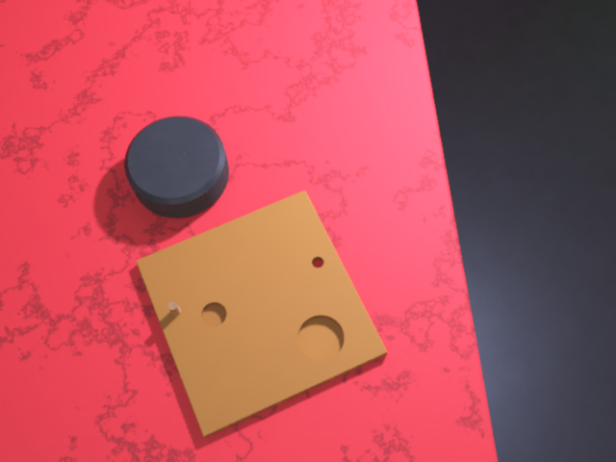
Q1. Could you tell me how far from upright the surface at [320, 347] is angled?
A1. Approx. 90°.

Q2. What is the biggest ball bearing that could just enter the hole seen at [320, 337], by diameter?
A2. Approx. 3.7 cm.

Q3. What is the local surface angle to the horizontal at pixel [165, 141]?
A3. Approx. 0°.

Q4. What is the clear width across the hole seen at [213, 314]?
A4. Approx. 2.0 cm.

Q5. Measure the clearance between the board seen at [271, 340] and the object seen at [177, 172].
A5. Approx. 2.0 cm.

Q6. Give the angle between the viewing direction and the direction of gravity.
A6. Approx. 24°.

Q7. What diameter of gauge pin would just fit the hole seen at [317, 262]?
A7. Approx. 1.0 cm.

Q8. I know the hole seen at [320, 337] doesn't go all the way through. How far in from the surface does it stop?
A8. Approx. 0.7 cm.

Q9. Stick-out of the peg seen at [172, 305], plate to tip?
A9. Approx. 1.6 cm.

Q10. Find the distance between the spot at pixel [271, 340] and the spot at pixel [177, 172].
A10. Approx. 15.9 cm.

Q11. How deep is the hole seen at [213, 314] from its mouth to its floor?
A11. Approx. 0.6 cm.

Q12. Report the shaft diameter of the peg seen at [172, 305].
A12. Approx. 0.7 cm.

